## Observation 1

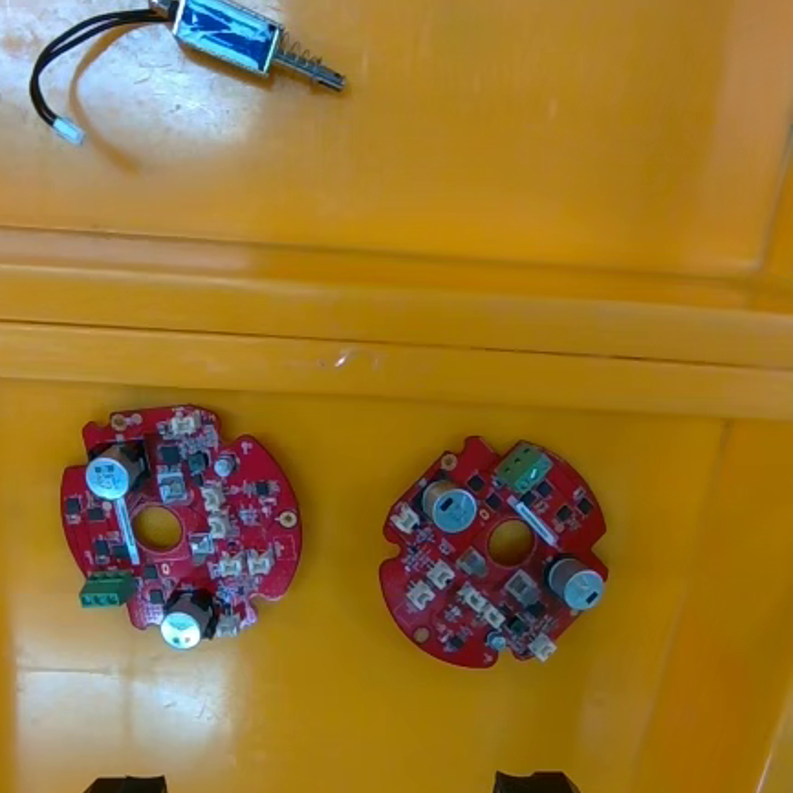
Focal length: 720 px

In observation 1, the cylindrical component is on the right.
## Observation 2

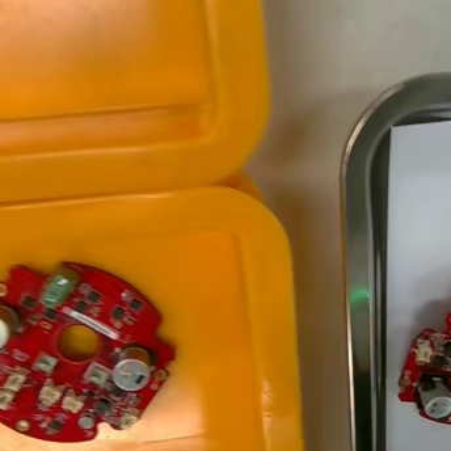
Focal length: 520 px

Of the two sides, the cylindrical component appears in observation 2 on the left.
